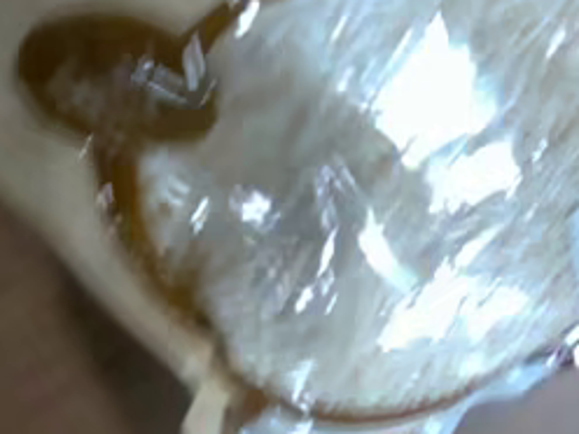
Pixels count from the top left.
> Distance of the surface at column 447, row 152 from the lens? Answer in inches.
Estimated at 4.4 inches.
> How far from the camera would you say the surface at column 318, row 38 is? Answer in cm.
Looks like 9.6 centimeters.
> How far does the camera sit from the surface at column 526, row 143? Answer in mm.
The surface at column 526, row 143 sits about 119 millimeters away.
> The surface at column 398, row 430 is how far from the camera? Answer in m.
Depth: 0.143 meters.
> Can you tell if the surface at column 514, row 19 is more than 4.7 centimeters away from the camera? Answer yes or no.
yes
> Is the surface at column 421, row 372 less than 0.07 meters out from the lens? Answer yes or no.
no
